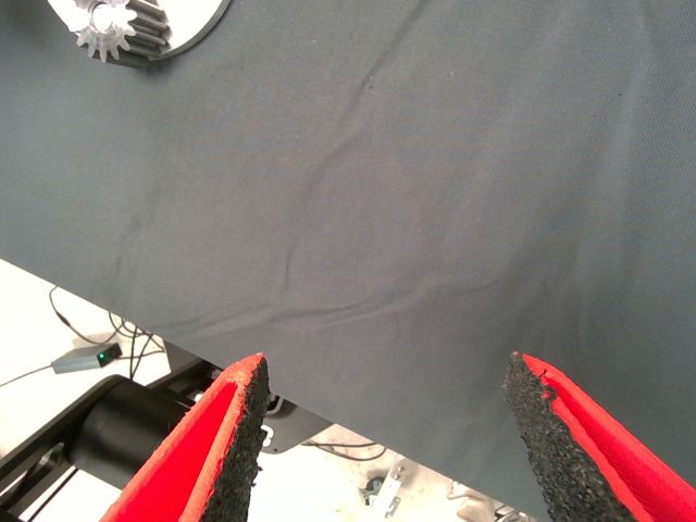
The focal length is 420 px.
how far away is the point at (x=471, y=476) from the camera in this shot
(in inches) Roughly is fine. approximately 11 in
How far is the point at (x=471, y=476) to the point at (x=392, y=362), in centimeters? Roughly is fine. approximately 10 cm
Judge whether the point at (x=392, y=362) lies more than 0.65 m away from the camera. no
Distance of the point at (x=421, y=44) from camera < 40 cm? yes
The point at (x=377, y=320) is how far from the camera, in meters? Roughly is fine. approximately 0.27 m
